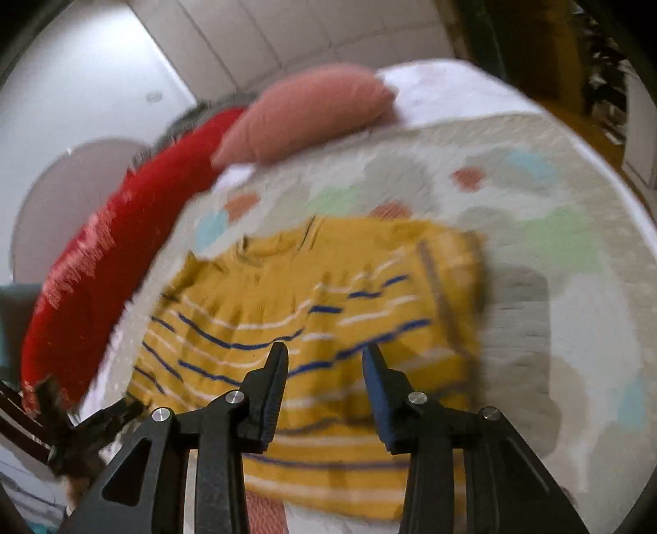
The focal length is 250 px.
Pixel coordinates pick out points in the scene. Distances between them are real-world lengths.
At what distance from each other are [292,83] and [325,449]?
2.036 ft

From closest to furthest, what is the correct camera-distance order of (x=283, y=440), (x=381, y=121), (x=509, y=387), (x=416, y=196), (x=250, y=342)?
(x=509, y=387), (x=283, y=440), (x=250, y=342), (x=416, y=196), (x=381, y=121)

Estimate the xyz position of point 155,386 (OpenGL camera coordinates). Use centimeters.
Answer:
(-21.5, -13.5, -24.9)

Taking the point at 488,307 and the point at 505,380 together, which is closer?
the point at 505,380

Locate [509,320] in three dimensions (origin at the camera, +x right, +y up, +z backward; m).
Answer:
(0.142, -0.030, -0.154)

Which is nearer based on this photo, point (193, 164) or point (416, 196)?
point (416, 196)

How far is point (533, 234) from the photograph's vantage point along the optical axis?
0.584ft

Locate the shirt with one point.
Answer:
[312,312]

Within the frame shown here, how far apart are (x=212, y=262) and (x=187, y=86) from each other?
7.562ft

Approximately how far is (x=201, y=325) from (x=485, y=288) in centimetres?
27.9

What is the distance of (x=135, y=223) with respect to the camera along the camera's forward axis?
1.501ft

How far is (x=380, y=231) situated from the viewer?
0.232 metres

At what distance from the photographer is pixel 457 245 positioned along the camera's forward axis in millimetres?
166

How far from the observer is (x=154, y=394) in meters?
0.243

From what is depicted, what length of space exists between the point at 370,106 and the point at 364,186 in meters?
0.182

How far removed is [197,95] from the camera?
5.124 ft

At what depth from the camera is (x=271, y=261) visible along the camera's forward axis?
297 millimetres

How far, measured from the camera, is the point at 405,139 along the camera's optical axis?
0.364 metres
